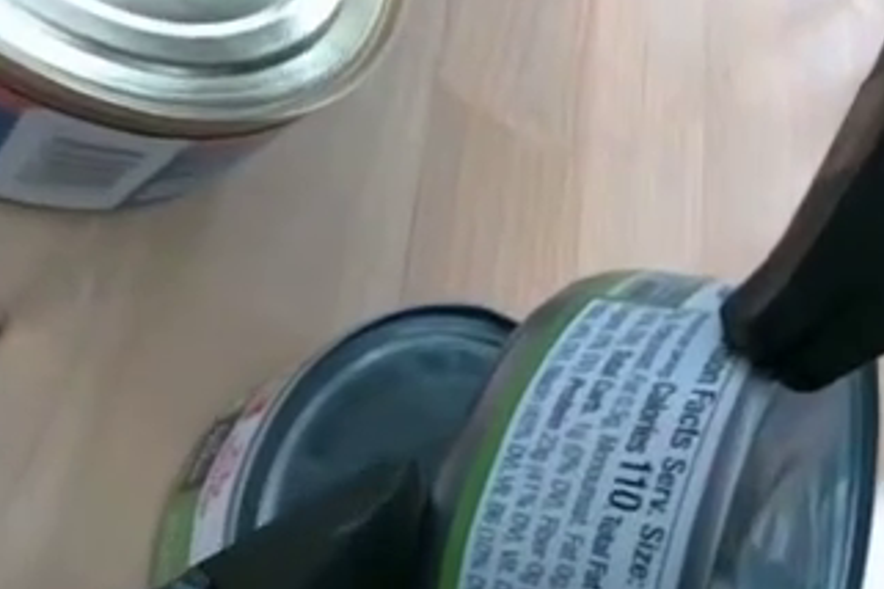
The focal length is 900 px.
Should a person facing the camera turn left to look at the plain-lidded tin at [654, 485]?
yes
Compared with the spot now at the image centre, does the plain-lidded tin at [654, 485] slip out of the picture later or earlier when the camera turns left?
earlier
